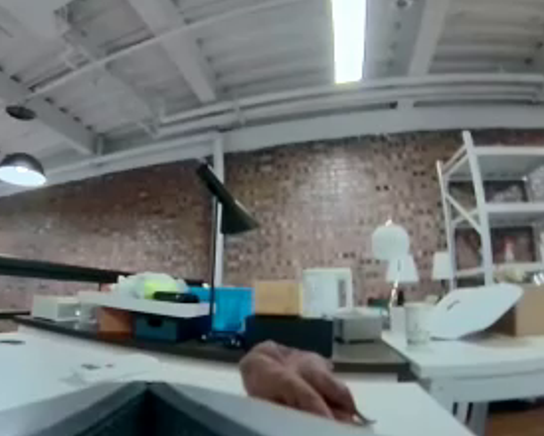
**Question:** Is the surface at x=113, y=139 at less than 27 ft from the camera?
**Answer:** Yes

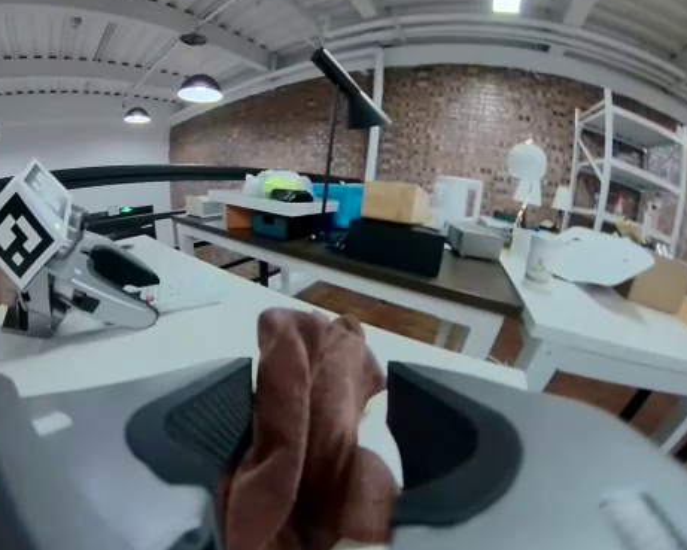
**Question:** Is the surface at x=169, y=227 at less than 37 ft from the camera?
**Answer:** Yes

